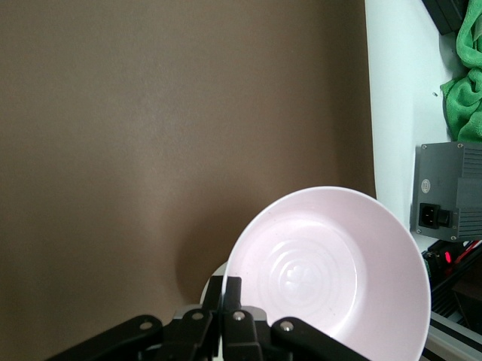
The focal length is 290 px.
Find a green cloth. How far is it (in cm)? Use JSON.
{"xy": [465, 98], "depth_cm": 38.3}
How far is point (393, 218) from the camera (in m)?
0.176
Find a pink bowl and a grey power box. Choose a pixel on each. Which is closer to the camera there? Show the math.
Pink bowl: pixel (331, 274), depth ≈ 20.7 cm
Grey power box: pixel (446, 192), depth ≈ 34.6 cm
Depths: 20.7 < 34.6
Closer: pink bowl
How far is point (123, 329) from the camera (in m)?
0.107
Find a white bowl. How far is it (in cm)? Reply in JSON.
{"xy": [301, 263], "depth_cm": 20.5}
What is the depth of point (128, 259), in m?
0.252
